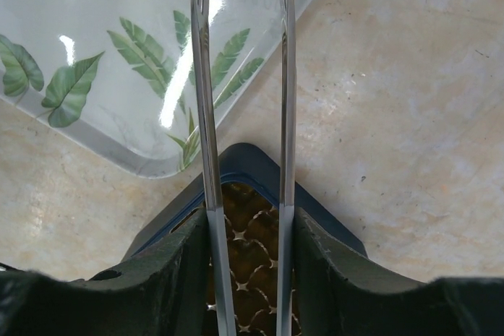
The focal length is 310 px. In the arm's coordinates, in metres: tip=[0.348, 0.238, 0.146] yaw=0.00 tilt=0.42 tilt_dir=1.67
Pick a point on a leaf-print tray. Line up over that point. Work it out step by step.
Leaf-print tray: at (80, 55)
Going straight down, the gripper lands at: (261, 127)
Error right in the image ~ -0.139 m
Error up in the image ~ 0.057 m
Image right, in the arm's axes = (cos(yaw), sin(yaw)) = (cos(0.00), sin(0.00)) = (1.000, 0.000)
Image up, in the arm's axes = (-sin(yaw), cos(yaw)) = (0.000, 1.000)
Move = error right * image right + error up * image up = -0.139 * (1.000, 0.000) + 0.057 * (0.000, 1.000) = (-0.139, 0.057) m
New position = tip + move = (0.348, 0.238) + (-0.139, 0.057) = (0.209, 0.295) m
Distance to move = sqrt((-0.139)**2 + 0.057**2) = 0.150 m
Lined up before the move (within 0.02 m)? 0.150 >= 0.02, so no
